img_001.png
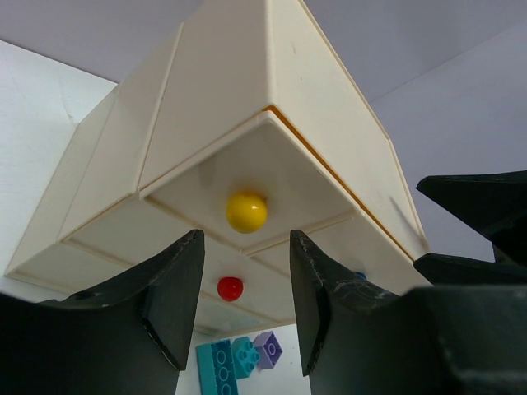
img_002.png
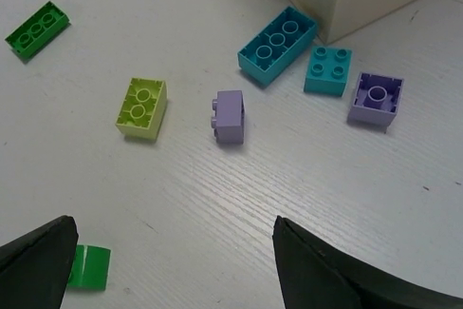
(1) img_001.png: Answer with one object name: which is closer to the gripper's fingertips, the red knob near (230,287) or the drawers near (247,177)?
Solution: the drawers
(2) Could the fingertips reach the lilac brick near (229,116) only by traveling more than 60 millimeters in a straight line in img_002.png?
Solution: yes
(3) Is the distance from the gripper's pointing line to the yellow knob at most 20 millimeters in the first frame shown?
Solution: yes
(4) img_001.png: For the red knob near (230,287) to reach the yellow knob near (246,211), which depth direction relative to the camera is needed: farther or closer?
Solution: closer
